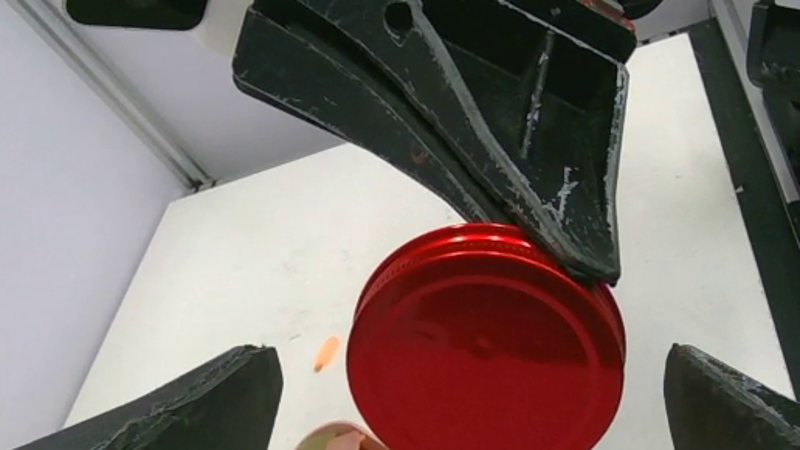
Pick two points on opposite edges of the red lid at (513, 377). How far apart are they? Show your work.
Real span: about 6.3 cm
Endpoints: (369, 282), (601, 436)
Apparent span = sqrt((601 - 369)^2 + (436 - 282)^2) = 278 px
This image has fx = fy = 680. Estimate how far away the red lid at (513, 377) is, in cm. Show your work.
Distance = focal length * real span / apparent span = 680 * 6.3 / 278 = 15.4 cm
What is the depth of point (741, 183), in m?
0.55
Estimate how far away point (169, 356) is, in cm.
70.9
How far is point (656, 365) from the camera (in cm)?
48.2
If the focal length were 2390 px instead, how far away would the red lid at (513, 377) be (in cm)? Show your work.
Distance = focal length * real span / apparent span = 2390 * 6.3 / 278 = 54.2 cm
